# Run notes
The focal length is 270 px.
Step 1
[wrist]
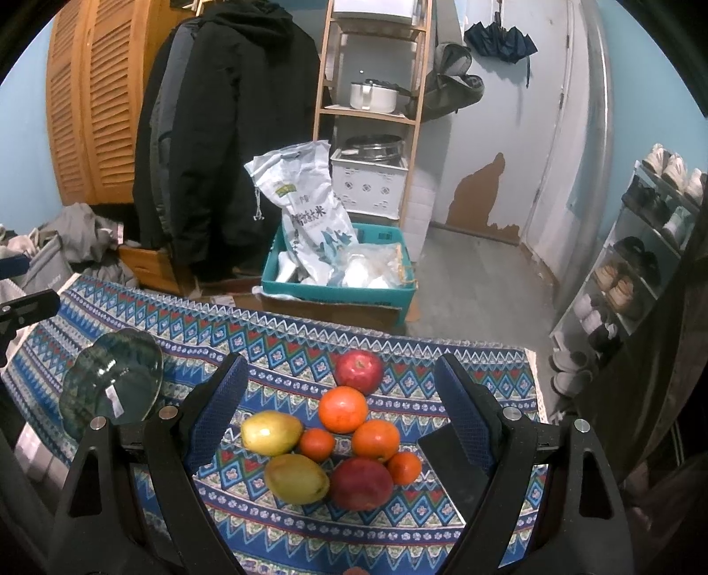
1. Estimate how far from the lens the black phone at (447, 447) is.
32.2 centimeters.
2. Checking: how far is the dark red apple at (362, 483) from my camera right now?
24.4 centimeters.
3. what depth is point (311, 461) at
26.9 centimeters.
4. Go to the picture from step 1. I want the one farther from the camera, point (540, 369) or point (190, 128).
Point (540, 369).
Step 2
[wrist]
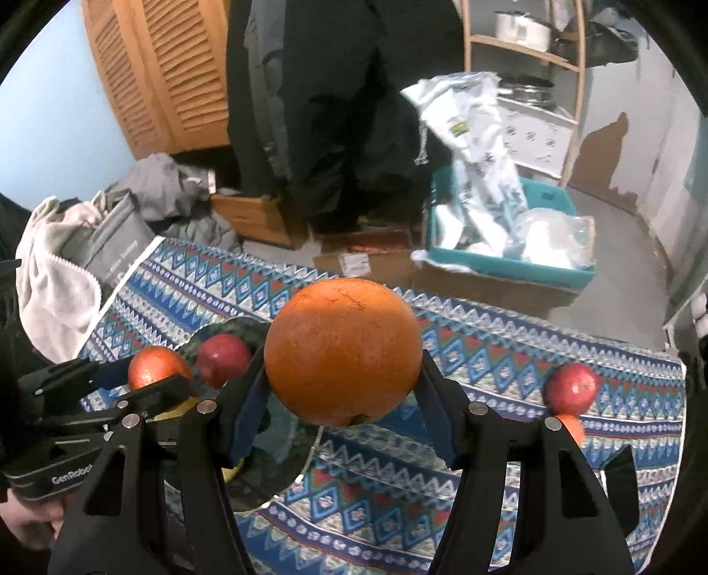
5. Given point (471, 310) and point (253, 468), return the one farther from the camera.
Point (471, 310).
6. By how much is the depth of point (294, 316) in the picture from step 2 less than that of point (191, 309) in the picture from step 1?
37.3 centimeters.
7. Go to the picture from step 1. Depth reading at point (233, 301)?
81.7 centimeters.
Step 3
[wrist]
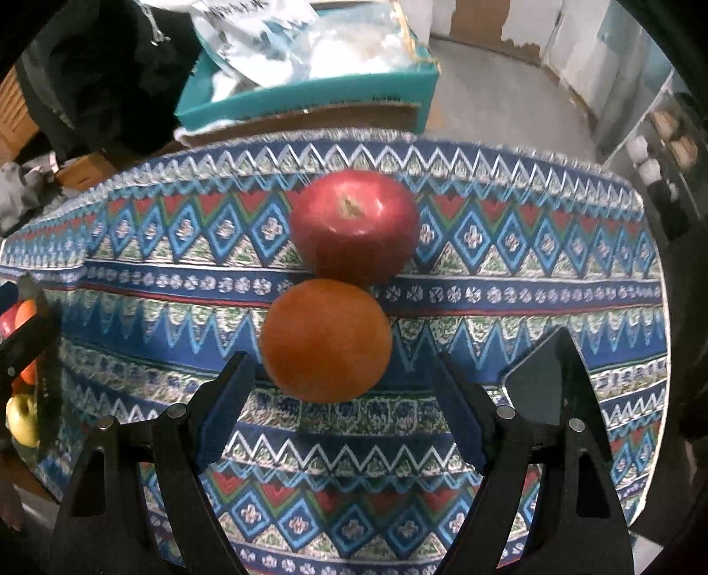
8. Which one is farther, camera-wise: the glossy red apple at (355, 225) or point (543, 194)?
Point (543, 194).
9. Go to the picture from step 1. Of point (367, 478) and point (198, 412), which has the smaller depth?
Point (198, 412).
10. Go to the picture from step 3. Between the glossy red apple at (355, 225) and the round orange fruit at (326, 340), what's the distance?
5.4 centimeters.
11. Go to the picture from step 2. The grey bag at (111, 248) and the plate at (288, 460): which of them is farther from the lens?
The grey bag.
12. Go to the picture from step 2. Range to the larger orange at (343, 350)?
7.8 centimeters.
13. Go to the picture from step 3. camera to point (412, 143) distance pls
17.5 centimeters.
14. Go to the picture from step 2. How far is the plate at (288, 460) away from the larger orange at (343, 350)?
25.2 centimeters.
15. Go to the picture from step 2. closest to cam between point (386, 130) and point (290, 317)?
Point (290, 317).
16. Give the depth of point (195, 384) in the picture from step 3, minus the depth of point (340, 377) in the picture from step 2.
8.3 centimeters.
